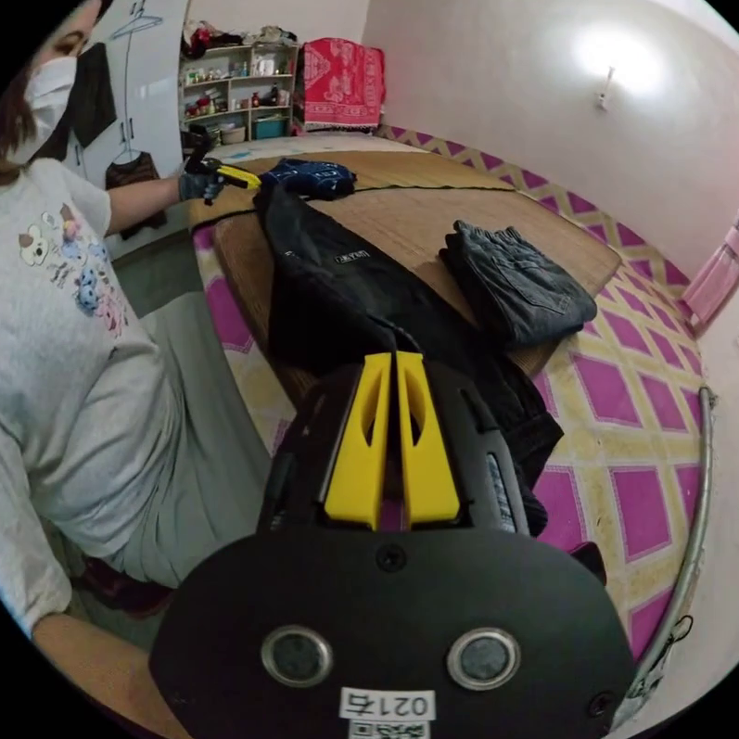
- For this image, determine the depth of the point at (524, 379). Measure in centimeters. No need to be exact. Number only.
= 44
- At what distance from the camera does the point at (273, 405) appear in centimeters? No need to be exact. Number only.
= 40
- Looking at this photo, is the point at (459, 310) farther from the camera than the point at (539, 445)? Reply YES or NO.
= YES
- In this photo, does the point at (417, 228) lie less than 200 cm from the point the shot was taken from? Reply YES or NO.
= YES
- In this picture, how far from the camera is the point at (384, 146) in centimeters? No need to be exact. Number only.
= 200
- the camera and the point at (224, 261) less than 20 cm apart? Reply YES or NO.
= NO
